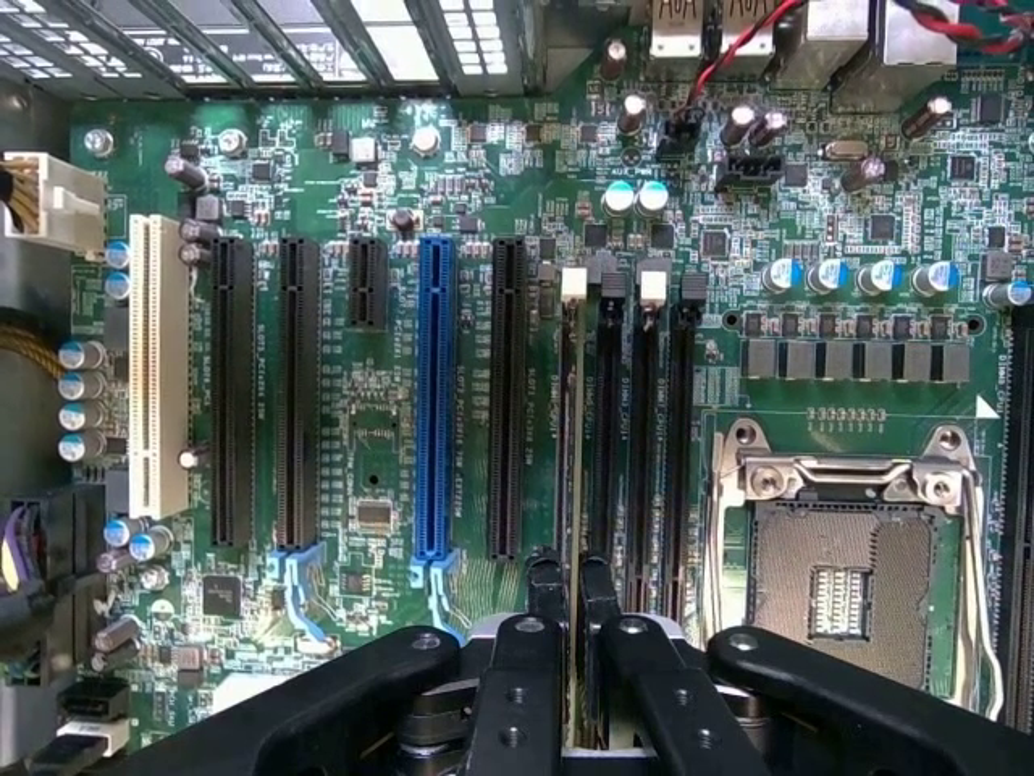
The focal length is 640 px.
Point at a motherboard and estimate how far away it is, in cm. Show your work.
Pixel: (458, 335)
Endpoints: (81, 398), (1009, 365)
Size in pixels = √((1009 − 81)² + (398 − 365)²) = 929 px
Actual size ≈ 26.6 cm
Distance = focal length × actual size / size in pixels = 640 × 26.6 / 929 = 18.3 cm
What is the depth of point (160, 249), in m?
0.175
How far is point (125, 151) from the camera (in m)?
0.190
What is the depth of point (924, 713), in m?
0.082
